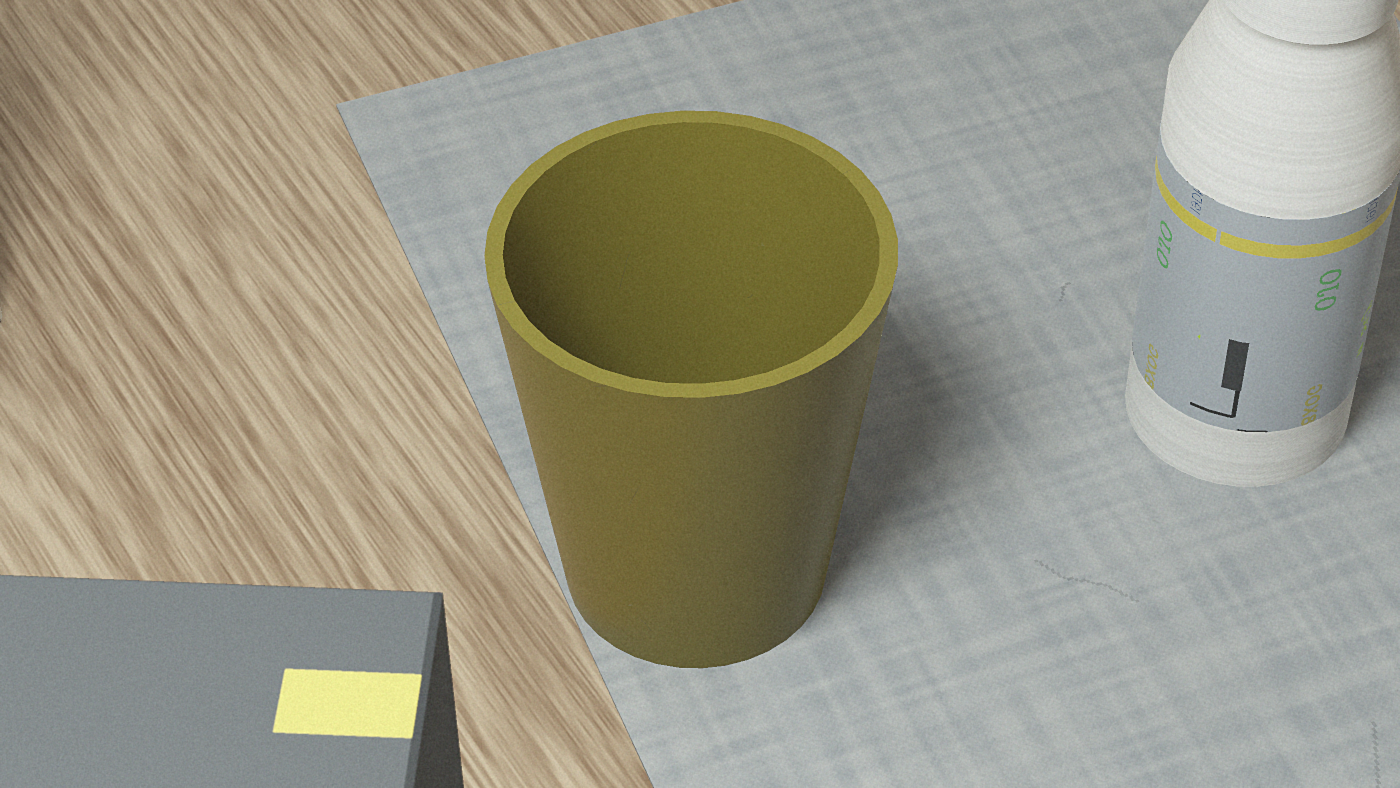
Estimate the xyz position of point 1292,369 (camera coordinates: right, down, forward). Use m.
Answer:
(0.106, -0.004, 0.550)

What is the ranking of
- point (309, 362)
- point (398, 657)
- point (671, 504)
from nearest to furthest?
point (398, 657), point (671, 504), point (309, 362)

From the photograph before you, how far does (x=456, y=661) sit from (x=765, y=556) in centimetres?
6.4

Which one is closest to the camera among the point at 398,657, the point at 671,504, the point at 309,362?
the point at 398,657

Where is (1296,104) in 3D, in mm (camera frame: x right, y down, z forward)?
(99, -48, 510)

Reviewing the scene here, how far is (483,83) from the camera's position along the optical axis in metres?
0.65

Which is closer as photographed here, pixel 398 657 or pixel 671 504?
pixel 398 657

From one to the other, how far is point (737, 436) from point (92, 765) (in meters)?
0.20

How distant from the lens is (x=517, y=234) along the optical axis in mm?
511

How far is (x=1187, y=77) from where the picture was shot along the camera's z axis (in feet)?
1.72

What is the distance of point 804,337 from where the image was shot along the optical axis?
54.1 cm

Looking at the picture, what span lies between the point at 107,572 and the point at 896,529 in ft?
0.47

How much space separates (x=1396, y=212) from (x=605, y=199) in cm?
18.4

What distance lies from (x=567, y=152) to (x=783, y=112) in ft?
0.44

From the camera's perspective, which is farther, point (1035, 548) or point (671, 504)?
point (1035, 548)

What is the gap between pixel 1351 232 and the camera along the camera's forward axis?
52.9 centimetres

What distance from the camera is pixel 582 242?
1.740 ft

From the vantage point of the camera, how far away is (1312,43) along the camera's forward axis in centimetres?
50.3

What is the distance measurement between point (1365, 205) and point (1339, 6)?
1.68 inches

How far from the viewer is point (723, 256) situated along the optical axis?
21.28 inches

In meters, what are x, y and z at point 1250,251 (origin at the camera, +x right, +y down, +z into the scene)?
(0.095, -0.025, 0.530)

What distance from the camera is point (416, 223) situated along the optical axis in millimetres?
624
